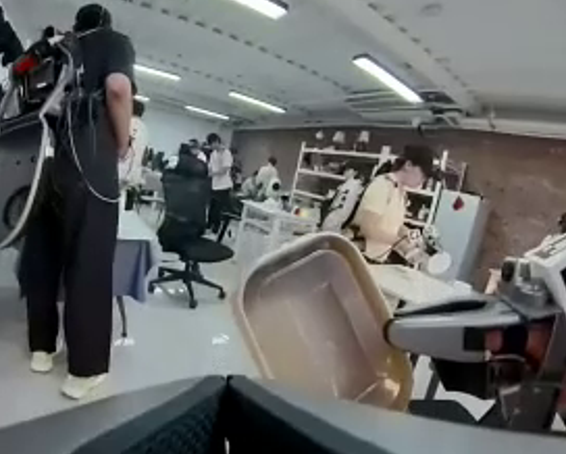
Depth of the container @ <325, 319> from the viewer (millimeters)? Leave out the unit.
257

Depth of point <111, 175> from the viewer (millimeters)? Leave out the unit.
1063

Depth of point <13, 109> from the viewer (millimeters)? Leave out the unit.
864

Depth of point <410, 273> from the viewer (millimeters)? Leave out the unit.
1737

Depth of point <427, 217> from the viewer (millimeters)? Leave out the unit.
4081

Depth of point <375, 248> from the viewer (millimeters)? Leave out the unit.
1771

